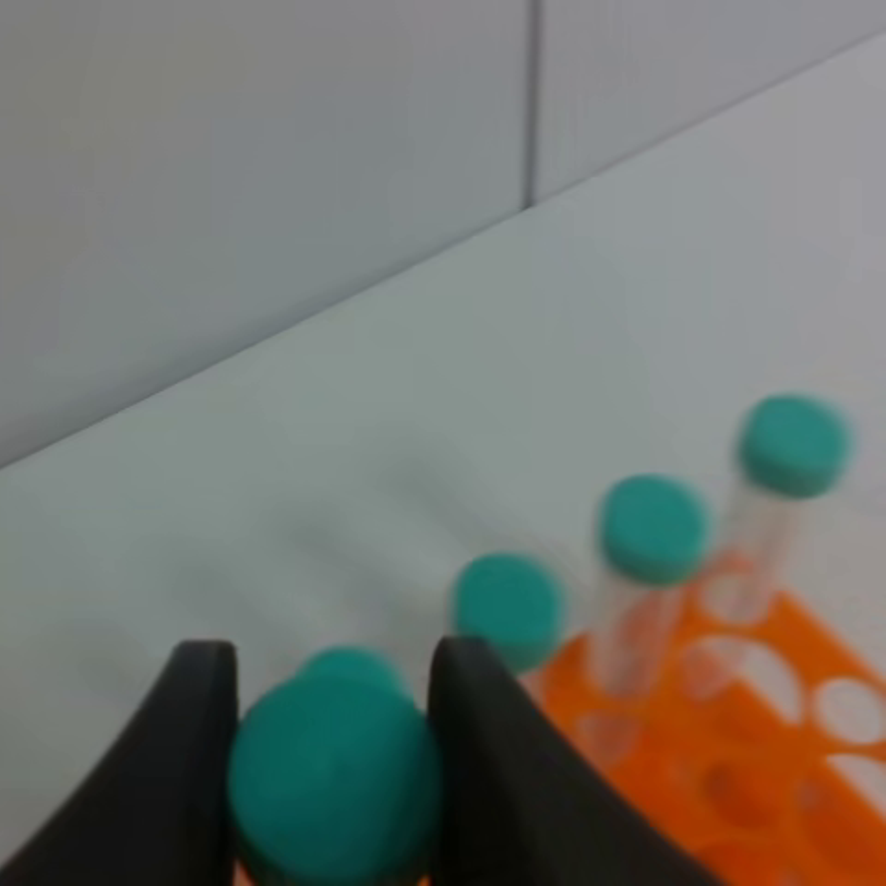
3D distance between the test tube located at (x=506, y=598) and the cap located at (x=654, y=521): 35 millimeters
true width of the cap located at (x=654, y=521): 20 millimeters
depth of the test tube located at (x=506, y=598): 210 millimeters
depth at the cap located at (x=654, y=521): 220 millimeters
